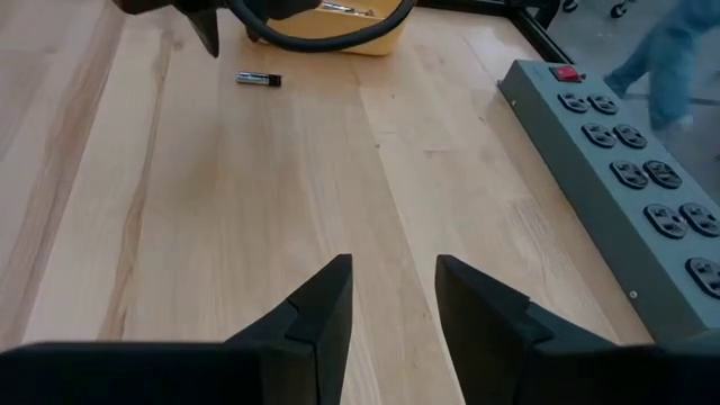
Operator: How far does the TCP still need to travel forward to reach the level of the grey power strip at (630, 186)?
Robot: 20.2 cm
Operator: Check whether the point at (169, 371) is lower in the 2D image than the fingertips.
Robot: yes
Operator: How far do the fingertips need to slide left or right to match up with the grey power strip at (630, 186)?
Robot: 22.0 cm right
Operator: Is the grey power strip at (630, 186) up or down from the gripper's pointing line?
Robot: down
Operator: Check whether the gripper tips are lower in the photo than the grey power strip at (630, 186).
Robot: yes
